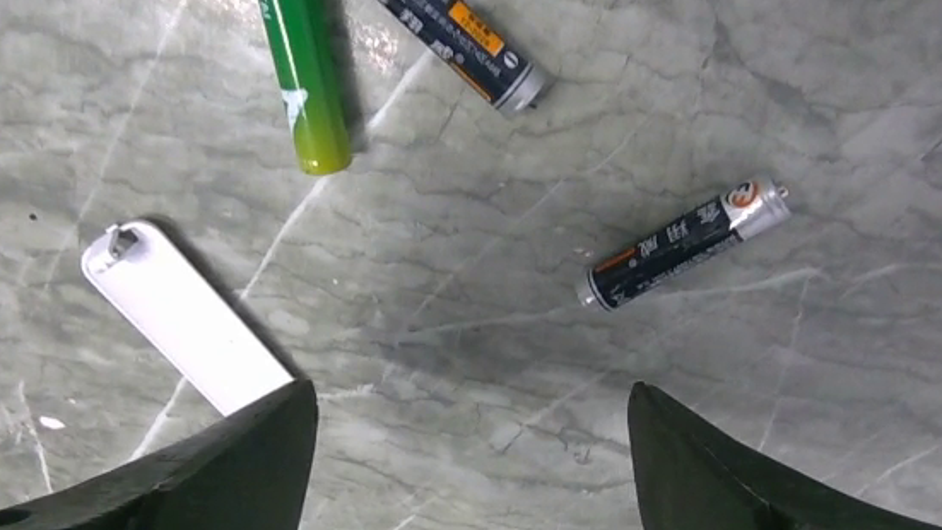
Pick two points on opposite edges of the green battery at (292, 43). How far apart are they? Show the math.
Physical size ≈ 1.0 cm
Edges: (271, 48), (328, 36)
Size in pixels = sqrt((328 - 271)^2 + (48 - 36)^2) = 58 px
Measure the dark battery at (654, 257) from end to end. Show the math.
Physical size ≈ 4.6 cm
Edges: (580, 297), (785, 190)
Size in pixels = sqrt((785 - 580)^2 + (297 - 190)^2) = 231 px
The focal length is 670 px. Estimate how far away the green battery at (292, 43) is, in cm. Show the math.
Depth = focal length * physical size / size in pixels = 670 * 1.0 / 58 = 11.6 cm
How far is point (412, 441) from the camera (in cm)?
18.1
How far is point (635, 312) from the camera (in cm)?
14.6
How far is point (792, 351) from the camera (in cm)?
14.5
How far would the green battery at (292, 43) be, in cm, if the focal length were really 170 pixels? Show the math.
Depth = focal length * physical size / size in pixels = 170 * 1.0 / 58 = 2.9 cm
